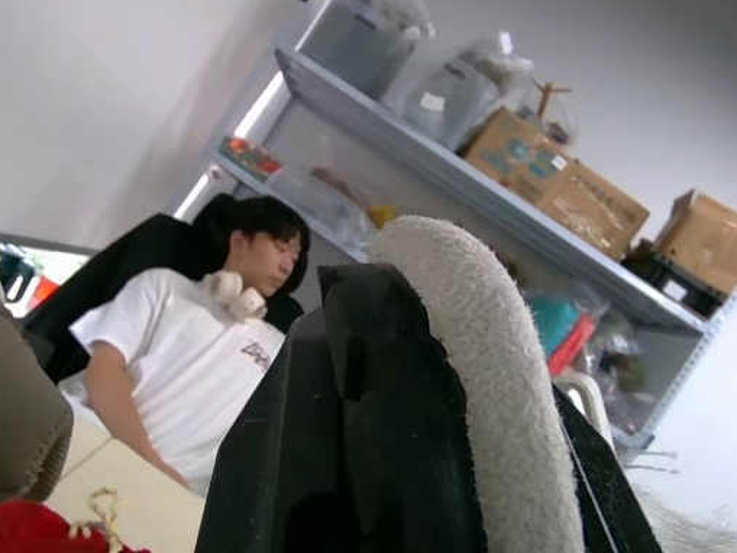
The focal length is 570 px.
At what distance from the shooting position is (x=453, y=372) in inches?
2.49

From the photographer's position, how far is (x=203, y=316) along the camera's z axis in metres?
1.22

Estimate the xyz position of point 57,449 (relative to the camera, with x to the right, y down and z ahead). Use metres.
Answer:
(-0.097, 0.054, 0.172)

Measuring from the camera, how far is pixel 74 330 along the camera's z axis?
1.10 metres

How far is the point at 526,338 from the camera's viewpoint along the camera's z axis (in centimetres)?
6.2

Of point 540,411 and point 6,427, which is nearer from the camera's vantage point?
point 540,411

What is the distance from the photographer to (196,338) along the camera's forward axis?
118.7 cm

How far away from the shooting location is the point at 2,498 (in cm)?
14.8

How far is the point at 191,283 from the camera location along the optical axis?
50.47 inches

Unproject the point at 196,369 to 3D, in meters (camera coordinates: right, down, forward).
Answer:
(-0.354, 0.192, 1.156)

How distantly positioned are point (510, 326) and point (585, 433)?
0.75 inches

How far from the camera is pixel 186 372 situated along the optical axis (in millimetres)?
1142

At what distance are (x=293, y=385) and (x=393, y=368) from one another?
13mm

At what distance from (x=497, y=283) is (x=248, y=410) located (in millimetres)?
34

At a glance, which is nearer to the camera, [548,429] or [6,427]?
[548,429]

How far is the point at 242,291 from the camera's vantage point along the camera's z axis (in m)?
1.29

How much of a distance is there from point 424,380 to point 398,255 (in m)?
0.02

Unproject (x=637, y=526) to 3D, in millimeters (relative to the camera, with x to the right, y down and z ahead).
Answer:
(29, 27, 62)

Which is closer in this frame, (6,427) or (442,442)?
(442,442)

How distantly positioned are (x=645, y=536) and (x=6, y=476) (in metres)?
0.16

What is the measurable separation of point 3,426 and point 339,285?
0.13m
